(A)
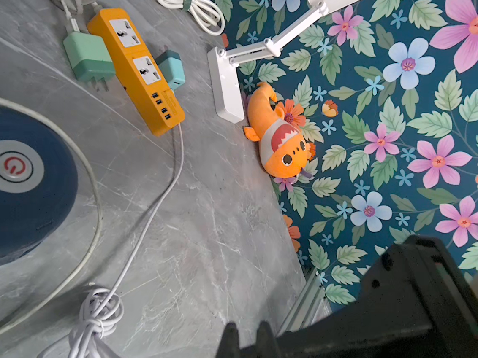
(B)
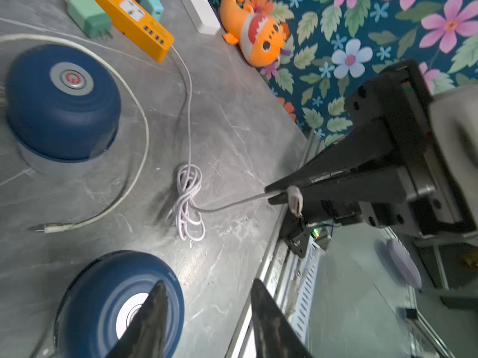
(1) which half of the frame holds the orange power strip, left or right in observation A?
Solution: left
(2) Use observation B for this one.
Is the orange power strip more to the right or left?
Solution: left
